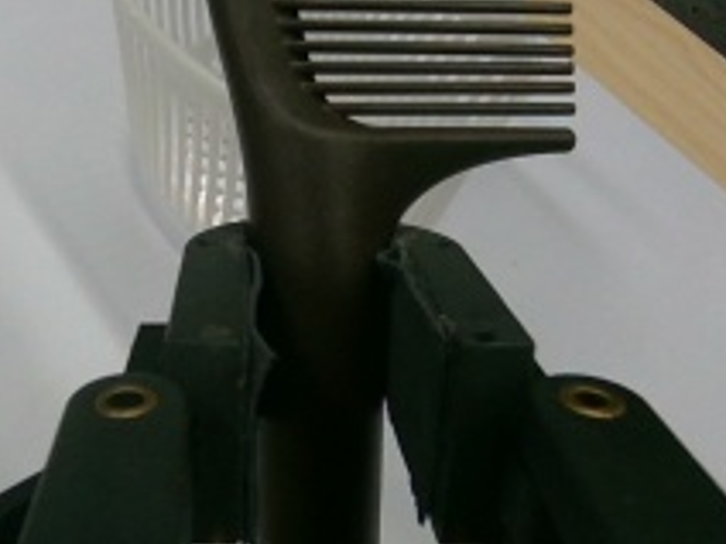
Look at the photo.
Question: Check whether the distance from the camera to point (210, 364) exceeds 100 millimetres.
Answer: Nope.

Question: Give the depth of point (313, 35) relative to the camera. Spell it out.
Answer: Ninety-two millimetres.

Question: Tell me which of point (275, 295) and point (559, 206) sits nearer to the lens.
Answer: Point (275, 295).

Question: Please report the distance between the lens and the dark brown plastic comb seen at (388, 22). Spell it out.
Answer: Ninety-four millimetres.

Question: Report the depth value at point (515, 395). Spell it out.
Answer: Seventy-seven millimetres.

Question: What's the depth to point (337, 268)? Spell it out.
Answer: Ninety-three millimetres.

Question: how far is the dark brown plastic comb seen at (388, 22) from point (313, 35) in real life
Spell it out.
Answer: Ten millimetres.

